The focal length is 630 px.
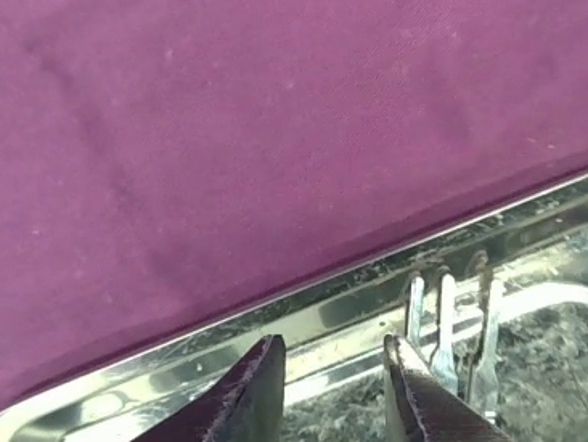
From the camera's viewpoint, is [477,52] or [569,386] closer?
[477,52]

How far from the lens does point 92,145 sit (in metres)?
0.169

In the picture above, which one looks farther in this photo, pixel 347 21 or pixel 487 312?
pixel 487 312

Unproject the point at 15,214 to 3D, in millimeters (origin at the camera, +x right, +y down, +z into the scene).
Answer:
(-73, -2, 176)

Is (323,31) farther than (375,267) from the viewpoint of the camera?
No

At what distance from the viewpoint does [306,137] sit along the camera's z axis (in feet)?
0.551

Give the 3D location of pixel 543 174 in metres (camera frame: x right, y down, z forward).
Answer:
(0.071, -0.013, 0.171)

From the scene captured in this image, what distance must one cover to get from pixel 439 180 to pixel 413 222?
0.046 feet

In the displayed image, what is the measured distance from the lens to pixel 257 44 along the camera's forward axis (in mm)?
160

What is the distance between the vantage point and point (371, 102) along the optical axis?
0.165 meters

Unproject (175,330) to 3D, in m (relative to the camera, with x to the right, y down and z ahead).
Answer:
(-0.034, 0.032, 0.188)

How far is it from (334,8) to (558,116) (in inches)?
2.64

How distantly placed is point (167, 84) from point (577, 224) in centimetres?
12.1

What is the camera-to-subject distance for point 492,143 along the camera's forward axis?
0.168 metres

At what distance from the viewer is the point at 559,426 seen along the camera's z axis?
0.656ft

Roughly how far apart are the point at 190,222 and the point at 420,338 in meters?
0.077

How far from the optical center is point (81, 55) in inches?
6.36

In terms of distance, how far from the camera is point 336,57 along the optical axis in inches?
6.33

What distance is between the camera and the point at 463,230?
0.575ft

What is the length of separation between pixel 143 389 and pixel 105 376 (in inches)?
0.47
